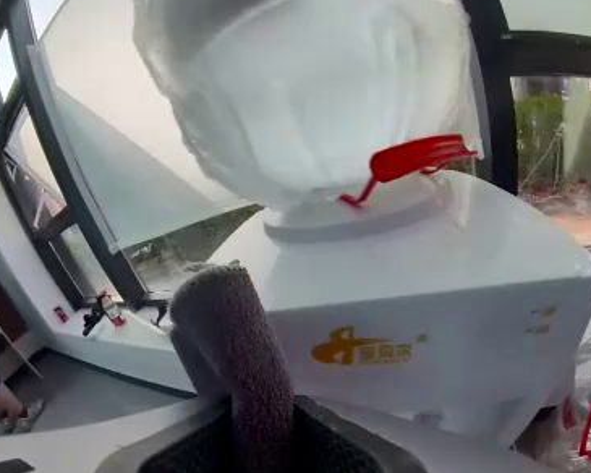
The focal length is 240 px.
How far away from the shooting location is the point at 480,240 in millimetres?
135

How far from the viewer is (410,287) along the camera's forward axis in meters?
0.116

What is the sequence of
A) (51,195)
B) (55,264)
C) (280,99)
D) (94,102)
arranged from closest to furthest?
(280,99) → (94,102) → (51,195) → (55,264)

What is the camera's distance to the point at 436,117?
5.80 inches

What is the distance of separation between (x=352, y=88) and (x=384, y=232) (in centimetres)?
9.5

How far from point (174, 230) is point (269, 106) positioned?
108.9 centimetres

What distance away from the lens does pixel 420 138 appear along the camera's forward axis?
0.153 meters

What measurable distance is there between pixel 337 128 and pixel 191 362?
0.144m

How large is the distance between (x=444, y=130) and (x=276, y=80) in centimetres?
12.1

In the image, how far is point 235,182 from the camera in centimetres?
18.6

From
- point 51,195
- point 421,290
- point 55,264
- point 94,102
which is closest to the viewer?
point 421,290

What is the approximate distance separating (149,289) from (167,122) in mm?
986

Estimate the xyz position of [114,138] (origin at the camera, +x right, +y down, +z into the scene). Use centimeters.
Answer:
(-77.8, -46.6, 90.6)

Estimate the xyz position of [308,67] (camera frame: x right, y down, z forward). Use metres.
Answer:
(0.009, -0.091, 0.123)

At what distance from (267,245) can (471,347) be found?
0.555ft

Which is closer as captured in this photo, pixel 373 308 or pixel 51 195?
pixel 373 308

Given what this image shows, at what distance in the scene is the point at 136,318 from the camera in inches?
44.22

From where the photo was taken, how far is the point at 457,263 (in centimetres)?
12.2

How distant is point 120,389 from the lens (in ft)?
3.669

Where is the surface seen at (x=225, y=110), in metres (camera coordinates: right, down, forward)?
(-0.042, -0.080, 0.146)

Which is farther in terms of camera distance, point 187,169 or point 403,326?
point 187,169

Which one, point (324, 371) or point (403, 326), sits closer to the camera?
point (403, 326)

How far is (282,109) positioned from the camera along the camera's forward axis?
0.138 meters
